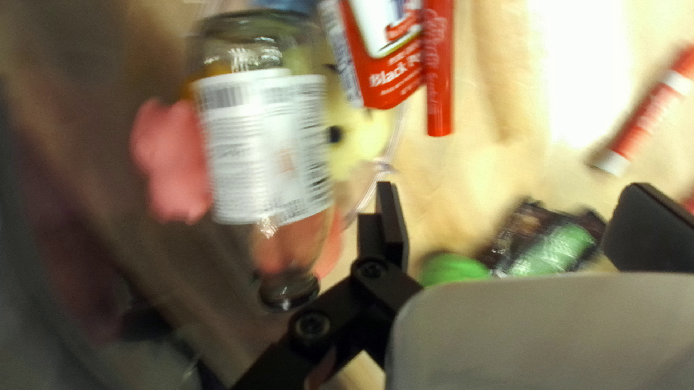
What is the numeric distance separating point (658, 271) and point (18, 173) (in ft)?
1.453

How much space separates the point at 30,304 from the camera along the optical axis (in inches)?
12.15

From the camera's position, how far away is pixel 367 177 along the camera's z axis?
35.2 cm

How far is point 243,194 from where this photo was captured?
0.638 ft

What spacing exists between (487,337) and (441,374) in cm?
1.1

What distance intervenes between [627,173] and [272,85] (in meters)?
0.343

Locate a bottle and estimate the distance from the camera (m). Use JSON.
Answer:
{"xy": [264, 148], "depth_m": 0.191}

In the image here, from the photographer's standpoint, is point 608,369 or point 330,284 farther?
point 330,284

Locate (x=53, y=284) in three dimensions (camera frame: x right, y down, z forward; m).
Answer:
(-0.255, 0.074, 0.334)

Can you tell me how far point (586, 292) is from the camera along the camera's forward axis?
2.95 inches

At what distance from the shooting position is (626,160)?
0.351 metres

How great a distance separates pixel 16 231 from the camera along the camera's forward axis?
32.2cm

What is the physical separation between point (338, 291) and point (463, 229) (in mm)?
295

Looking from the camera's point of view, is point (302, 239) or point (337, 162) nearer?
point (302, 239)

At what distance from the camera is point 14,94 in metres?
0.319

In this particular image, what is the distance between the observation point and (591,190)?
14.24 inches

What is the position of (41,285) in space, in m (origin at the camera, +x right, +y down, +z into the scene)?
(-0.257, 0.072, 0.322)

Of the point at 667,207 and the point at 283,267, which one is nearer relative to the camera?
the point at 667,207
